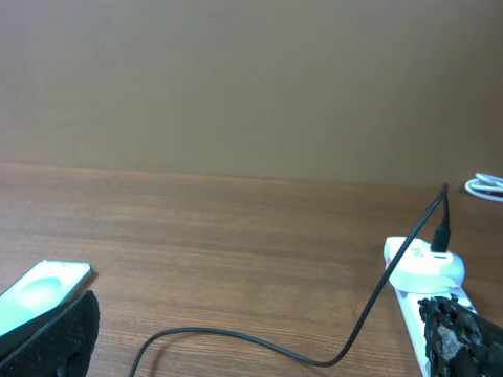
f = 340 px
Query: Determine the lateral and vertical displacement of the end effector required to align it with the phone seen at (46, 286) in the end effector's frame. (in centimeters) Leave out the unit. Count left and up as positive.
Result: (22.7, -16.9)
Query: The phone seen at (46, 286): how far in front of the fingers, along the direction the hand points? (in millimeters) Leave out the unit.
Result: 203
